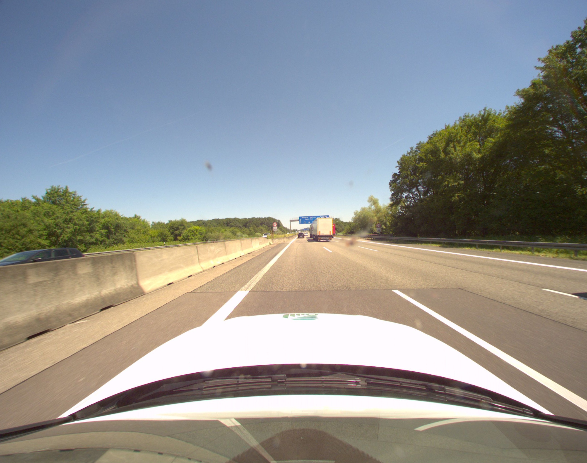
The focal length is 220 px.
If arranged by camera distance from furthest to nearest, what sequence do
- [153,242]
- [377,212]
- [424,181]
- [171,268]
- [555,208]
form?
[377,212], [153,242], [424,181], [555,208], [171,268]

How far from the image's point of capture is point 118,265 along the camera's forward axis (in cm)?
536

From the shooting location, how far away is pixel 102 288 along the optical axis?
485cm

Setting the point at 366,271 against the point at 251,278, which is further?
the point at 366,271

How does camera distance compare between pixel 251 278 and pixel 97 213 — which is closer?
pixel 251 278

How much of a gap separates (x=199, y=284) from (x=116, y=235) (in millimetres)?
55175

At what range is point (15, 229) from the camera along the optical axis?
3111 centimetres

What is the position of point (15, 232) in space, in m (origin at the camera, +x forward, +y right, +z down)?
(30.72, -39.42, 0.24)

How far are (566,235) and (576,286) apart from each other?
631 inches

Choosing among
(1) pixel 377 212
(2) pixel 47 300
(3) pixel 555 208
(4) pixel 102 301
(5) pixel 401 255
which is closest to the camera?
(2) pixel 47 300

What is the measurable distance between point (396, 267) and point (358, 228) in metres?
59.8

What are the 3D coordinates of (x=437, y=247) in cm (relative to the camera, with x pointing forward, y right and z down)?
(1857, 1184, 147)

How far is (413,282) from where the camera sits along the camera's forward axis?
6.49 m

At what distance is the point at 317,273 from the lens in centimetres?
828

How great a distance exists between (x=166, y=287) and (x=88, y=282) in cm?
222

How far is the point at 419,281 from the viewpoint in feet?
21.6

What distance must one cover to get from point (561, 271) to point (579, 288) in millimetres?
2955

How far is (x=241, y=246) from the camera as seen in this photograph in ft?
53.6

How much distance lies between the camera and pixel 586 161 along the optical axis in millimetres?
15290

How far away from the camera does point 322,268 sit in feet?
30.3

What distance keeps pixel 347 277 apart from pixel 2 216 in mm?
58084

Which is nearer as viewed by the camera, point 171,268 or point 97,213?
point 171,268

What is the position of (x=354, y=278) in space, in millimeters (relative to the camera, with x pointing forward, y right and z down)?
(7272, 1874, 1579)
